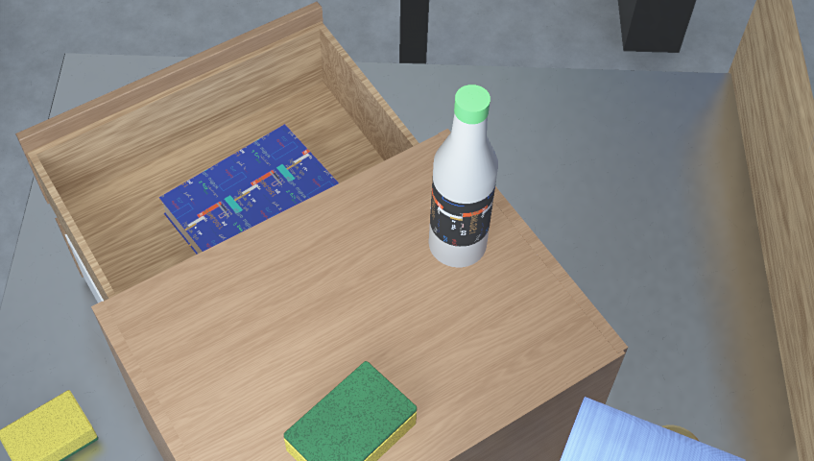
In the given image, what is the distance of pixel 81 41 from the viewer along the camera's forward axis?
9.193ft

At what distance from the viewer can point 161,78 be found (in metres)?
1.281

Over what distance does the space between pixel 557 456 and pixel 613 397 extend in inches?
6.83

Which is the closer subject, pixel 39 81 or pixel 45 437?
pixel 45 437

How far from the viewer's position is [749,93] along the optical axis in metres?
1.577

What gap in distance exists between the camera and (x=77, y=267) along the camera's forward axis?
56.25 inches

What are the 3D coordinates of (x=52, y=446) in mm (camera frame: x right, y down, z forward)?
(-412, 250, 1294)

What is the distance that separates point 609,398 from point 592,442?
66.1cm

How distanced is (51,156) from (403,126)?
0.401 meters

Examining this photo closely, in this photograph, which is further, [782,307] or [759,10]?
[759,10]

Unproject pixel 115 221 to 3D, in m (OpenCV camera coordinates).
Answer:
(-0.345, -0.011, 1.320)

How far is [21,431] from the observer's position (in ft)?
4.273

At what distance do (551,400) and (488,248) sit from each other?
0.574 ft

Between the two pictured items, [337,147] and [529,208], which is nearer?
[337,147]

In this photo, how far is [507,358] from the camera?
3.534 feet

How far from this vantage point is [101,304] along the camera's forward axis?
1.101m

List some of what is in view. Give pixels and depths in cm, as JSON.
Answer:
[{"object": "book", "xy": [245, 189], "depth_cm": 130.6}, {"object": "bottle", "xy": [464, 183], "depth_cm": 101.3}]

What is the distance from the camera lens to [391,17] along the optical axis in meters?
2.865
